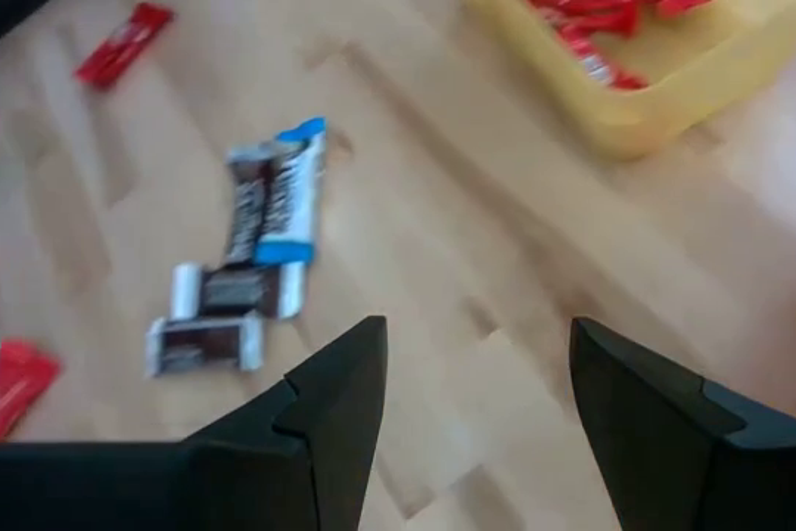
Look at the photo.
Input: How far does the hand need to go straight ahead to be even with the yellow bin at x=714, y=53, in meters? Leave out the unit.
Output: 0.104
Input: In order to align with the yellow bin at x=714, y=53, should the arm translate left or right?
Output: right
